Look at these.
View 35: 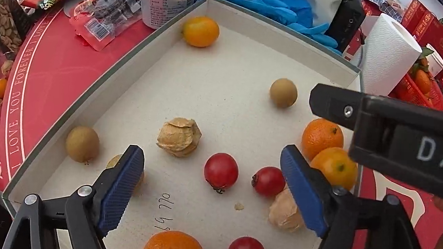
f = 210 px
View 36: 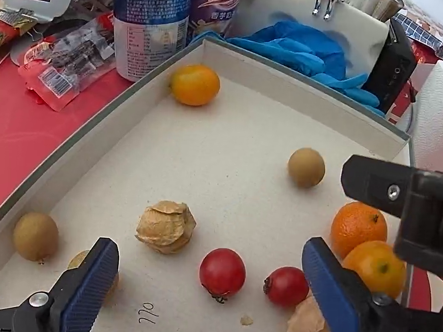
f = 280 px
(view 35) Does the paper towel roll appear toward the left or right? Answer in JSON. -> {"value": "right"}
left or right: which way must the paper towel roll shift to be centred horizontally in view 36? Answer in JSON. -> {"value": "left"}
